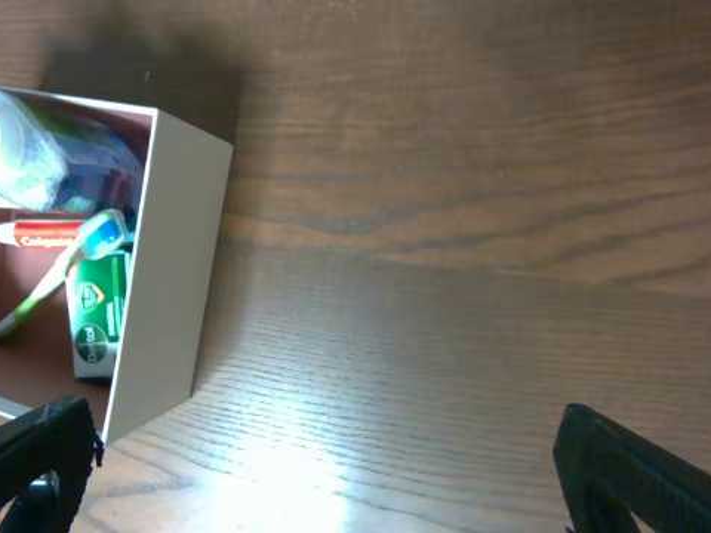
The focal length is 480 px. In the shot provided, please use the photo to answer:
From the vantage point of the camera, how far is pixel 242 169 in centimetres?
33.1

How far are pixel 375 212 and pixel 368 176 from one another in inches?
0.94

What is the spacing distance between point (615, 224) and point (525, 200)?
0.051 meters

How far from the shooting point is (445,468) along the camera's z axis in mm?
311

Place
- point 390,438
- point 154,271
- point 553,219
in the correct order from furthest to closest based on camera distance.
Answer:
point 390,438, point 553,219, point 154,271

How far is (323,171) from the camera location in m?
0.320

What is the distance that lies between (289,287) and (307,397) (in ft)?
0.249

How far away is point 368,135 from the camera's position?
1.031 feet

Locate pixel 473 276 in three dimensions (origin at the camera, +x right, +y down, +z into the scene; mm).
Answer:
(72, 6, 304)

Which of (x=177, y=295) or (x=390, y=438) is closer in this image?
(x=177, y=295)

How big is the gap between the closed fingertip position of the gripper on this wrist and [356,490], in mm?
255

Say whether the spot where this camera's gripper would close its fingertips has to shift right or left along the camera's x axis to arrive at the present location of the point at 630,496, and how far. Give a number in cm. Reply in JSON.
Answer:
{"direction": "right", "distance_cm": 5.0}

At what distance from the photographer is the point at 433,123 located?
306 millimetres

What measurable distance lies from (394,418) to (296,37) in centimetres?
26.2

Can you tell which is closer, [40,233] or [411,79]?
[411,79]

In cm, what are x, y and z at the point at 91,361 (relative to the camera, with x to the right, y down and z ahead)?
(-18.6, 6.7, 32.5)

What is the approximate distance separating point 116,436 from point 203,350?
9.0 centimetres

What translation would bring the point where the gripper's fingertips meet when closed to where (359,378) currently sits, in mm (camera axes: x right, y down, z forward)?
(10, 40, 225)

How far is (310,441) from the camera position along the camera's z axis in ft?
1.074

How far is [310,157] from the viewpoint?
0.322 m

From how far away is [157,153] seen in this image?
0.817 ft

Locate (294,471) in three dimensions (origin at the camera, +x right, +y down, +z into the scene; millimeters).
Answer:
(-43, 142, 330)

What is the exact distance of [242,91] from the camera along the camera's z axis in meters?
0.330

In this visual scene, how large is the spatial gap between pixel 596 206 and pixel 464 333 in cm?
10.7

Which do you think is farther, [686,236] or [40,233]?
[40,233]

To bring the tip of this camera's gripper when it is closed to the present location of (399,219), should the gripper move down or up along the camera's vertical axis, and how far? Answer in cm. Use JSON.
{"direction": "up", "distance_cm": 6.4}

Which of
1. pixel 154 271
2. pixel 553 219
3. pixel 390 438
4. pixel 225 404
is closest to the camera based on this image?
pixel 154 271
